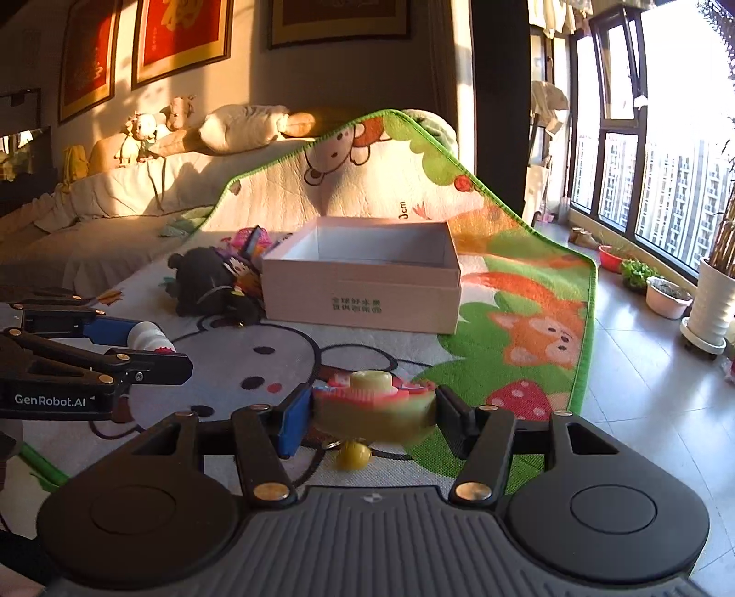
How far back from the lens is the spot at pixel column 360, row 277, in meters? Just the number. 0.318
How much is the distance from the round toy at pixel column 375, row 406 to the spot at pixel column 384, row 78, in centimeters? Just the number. 158.1
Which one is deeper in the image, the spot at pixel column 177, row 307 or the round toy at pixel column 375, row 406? spot at pixel column 177, row 307
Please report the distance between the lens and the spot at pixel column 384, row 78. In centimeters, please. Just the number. 128.0
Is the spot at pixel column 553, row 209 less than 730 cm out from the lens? yes
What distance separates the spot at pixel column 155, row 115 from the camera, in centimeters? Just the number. 137.8
